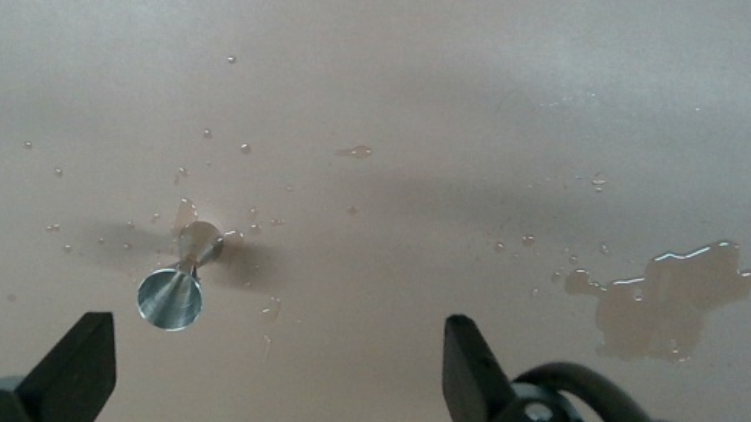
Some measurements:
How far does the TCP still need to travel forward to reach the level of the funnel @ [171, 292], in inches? Around 9.5in
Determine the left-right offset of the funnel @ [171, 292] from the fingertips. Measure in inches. Left by 3.8in
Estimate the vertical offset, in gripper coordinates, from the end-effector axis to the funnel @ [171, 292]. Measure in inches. Down by 3.0in
